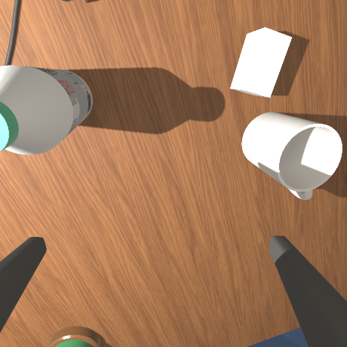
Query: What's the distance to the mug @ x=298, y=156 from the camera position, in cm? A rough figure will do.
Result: It's about 36 centimeters away.
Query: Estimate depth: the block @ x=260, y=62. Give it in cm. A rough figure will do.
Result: 29 centimeters or so.
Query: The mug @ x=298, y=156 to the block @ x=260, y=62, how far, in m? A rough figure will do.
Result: 0.15 meters or so.
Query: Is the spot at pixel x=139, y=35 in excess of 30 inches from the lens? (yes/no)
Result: No.
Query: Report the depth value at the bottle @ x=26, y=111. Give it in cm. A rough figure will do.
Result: About 16 centimeters from the camera.
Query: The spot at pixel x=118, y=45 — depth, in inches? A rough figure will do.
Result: Close to 12 inches.
